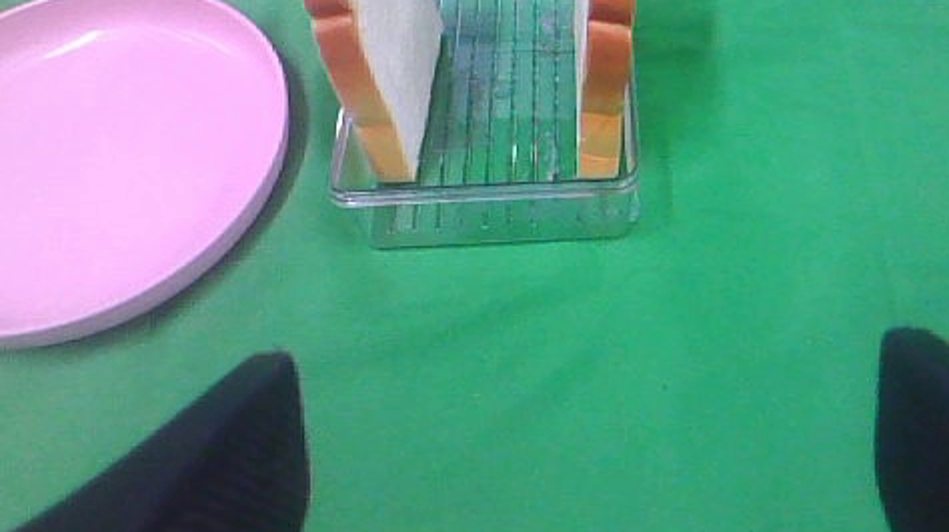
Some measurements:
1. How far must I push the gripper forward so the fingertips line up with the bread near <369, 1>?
approximately 0.310 meters
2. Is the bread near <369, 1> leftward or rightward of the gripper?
left
